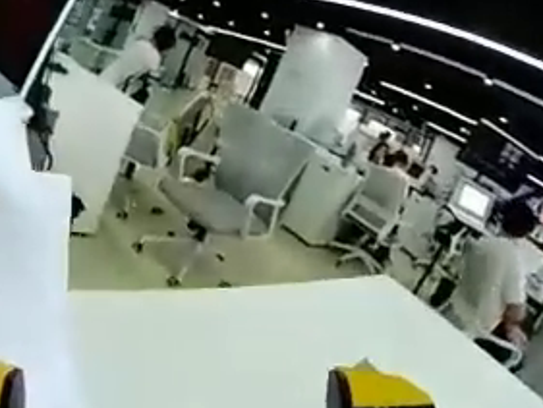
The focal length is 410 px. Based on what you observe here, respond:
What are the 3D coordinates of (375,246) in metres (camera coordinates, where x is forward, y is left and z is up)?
(3.919, -1.038, -0.413)

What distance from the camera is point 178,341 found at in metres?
0.408

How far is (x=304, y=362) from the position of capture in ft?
1.594

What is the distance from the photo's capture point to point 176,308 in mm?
463

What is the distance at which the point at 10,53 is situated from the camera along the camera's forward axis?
0.403m

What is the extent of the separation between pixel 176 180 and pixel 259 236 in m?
0.562

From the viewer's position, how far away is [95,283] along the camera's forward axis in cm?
169.3

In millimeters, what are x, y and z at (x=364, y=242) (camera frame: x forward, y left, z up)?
(3953, -925, -377)

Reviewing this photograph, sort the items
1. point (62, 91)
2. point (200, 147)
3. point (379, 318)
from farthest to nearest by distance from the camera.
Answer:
point (200, 147), point (62, 91), point (379, 318)

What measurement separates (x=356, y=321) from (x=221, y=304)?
0.900 feet

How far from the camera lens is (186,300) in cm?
48.9

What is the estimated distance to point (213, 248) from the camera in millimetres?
2701

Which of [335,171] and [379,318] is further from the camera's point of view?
[335,171]

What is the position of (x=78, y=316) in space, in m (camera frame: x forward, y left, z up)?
(0.357, 0.185, -0.113)

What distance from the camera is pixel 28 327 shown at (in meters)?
0.154

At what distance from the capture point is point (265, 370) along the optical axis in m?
0.435

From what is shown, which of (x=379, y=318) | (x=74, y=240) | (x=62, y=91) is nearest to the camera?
(x=379, y=318)

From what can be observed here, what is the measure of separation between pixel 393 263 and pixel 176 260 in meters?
2.853

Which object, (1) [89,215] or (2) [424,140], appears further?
(2) [424,140]

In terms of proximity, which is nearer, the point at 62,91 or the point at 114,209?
the point at 62,91

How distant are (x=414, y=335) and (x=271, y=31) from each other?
204.92 inches

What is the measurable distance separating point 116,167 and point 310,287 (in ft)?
4.861

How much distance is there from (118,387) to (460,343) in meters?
0.782
